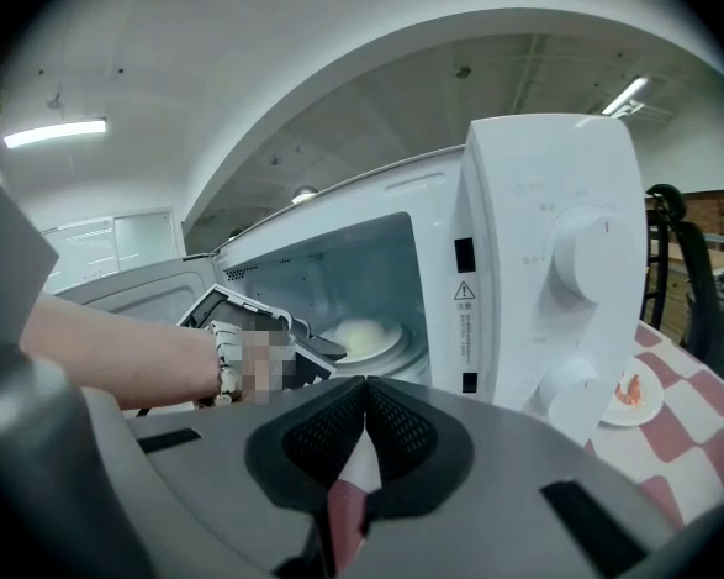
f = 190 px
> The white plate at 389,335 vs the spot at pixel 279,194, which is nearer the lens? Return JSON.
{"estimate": "white plate at 389,335"}
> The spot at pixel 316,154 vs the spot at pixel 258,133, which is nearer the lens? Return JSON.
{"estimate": "spot at pixel 258,133"}
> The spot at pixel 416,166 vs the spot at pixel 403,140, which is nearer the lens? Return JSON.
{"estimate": "spot at pixel 416,166"}
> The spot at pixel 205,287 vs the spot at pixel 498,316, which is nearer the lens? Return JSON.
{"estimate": "spot at pixel 498,316"}
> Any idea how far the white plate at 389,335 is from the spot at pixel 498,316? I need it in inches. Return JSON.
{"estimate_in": 8.4}
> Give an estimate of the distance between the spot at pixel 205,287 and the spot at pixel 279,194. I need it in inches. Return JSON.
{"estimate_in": 204.4}
